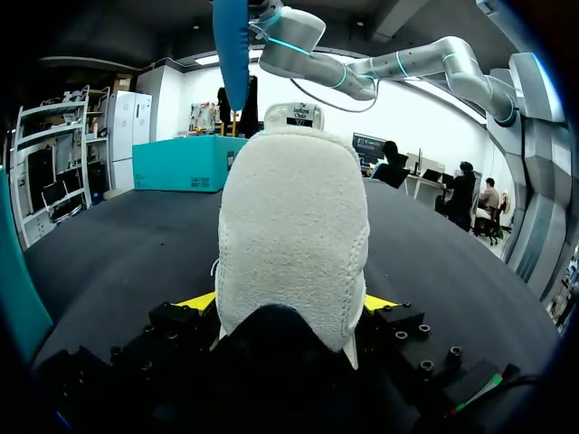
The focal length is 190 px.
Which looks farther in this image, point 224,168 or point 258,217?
point 224,168

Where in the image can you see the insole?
[232, 46]

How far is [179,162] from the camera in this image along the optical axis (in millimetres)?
407

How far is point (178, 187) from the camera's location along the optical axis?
433 mm

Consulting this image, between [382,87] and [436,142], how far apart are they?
4.850 feet

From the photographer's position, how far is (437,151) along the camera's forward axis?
2.677 meters

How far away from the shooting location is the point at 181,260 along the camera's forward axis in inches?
7.15

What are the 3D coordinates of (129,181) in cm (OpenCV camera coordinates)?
(-245.5, -62.6, 216.9)

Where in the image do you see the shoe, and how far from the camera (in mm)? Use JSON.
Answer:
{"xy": [291, 235], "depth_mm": 65}

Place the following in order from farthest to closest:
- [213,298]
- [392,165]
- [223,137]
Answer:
[392,165], [223,137], [213,298]

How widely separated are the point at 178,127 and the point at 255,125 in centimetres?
195.6

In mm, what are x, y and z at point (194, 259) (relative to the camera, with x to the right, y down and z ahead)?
(-101, 42, 187)

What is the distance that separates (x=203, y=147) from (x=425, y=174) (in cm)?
338.6

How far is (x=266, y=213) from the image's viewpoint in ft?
0.221

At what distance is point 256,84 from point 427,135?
307.4 cm

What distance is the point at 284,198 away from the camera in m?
0.067

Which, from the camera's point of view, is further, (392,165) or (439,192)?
(439,192)

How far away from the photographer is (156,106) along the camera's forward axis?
2.219m

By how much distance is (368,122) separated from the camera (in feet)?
8.829
